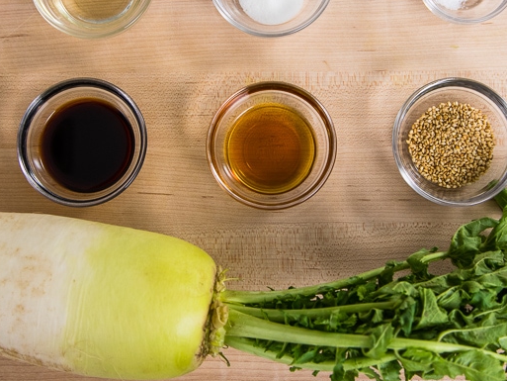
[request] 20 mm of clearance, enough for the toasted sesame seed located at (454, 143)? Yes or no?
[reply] no
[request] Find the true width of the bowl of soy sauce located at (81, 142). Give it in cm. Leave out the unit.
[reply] 6.6
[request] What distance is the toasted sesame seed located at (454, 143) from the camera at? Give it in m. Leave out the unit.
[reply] 0.365
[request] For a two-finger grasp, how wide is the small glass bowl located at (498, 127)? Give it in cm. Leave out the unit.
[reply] 6.7
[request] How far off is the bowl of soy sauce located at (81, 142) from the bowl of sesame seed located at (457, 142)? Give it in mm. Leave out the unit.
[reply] 190
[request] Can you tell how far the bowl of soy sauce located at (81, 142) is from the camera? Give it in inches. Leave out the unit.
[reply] 14.0
